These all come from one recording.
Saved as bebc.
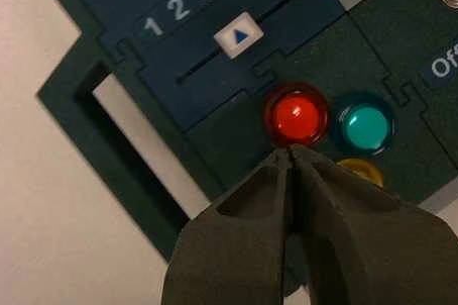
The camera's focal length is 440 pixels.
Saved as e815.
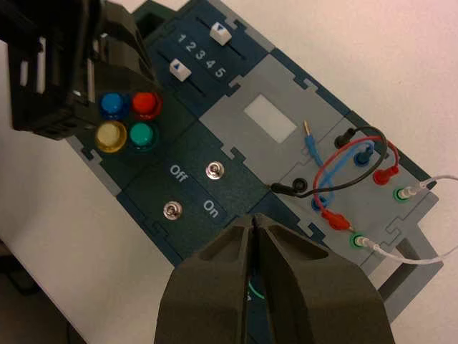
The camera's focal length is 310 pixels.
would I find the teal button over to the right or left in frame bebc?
right
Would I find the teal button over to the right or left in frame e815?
left
